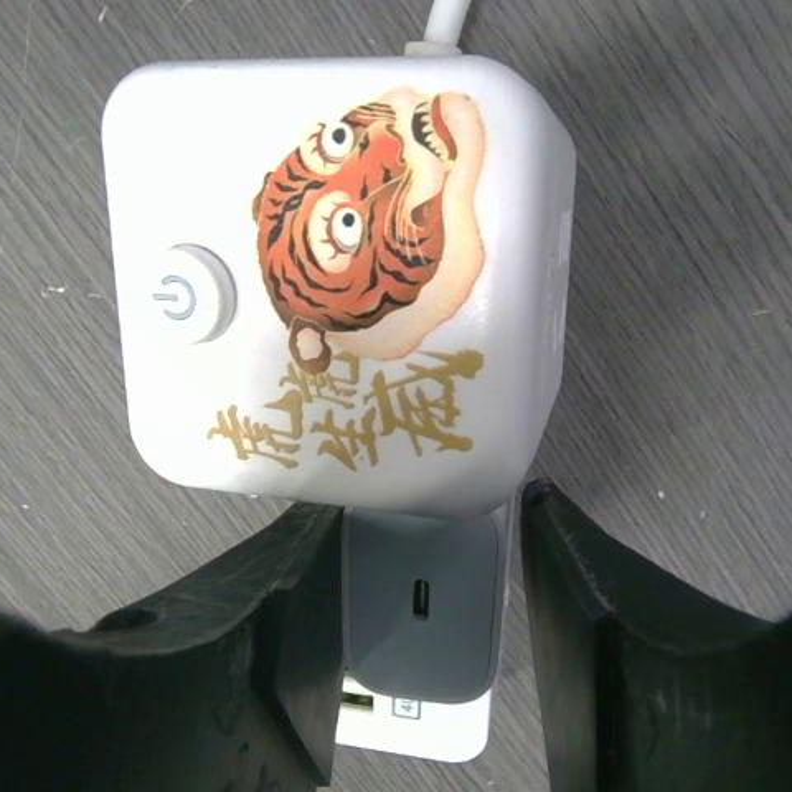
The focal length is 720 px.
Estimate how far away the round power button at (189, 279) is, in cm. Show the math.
Physical size ≈ 1.2 cm
Opposite edges: (189, 245), (189, 344)
Apparent size = 344 − 245 = 99 px
Distance = focal length × physical size ÷ apparent size = 720 × 1.2 ÷ 99 = 8.7 cm
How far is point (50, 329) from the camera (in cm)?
20.0
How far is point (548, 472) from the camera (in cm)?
18.7
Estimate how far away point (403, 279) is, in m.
0.083
